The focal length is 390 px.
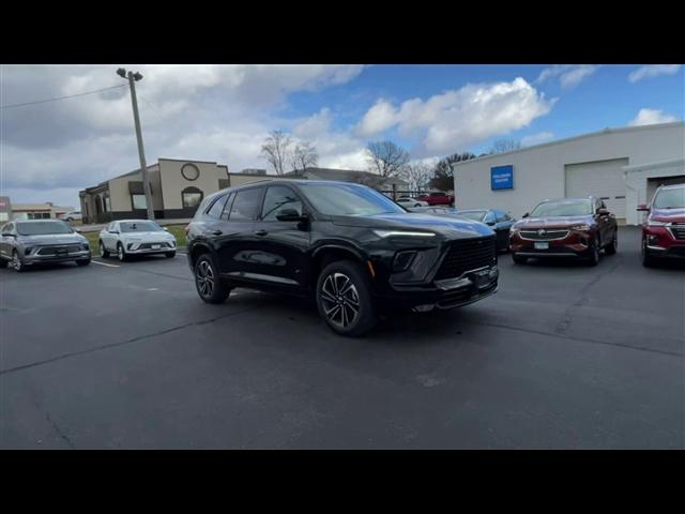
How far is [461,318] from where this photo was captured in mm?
5066

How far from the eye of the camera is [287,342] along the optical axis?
14.6 feet

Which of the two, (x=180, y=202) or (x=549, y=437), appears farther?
(x=180, y=202)

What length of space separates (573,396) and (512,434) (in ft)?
2.62

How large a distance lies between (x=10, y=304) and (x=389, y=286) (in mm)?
7483

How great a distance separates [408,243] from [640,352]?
244cm

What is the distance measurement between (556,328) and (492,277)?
91 cm

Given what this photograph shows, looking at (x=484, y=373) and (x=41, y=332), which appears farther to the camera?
(x=41, y=332)

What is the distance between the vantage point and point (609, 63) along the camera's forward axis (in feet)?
11.4

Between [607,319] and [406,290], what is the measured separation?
2771 millimetres

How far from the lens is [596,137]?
738 inches

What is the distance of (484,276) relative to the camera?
4516mm

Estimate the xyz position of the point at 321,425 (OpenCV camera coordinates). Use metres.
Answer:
(-0.14, 1.16, 2.66)

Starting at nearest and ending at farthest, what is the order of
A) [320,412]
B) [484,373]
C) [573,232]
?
1. [320,412]
2. [484,373]
3. [573,232]

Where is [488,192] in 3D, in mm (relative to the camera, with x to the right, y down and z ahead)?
(8804, -3902, 23391)

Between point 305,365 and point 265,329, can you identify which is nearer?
point 305,365

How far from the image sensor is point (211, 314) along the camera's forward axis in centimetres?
586

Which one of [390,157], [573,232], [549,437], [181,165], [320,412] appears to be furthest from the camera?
[390,157]

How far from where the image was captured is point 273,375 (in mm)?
3559

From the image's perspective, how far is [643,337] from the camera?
4121 mm

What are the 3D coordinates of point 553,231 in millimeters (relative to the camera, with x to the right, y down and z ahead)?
(4629, -551, 8500)

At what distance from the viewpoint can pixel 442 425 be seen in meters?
2.61

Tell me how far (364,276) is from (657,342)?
308 centimetres
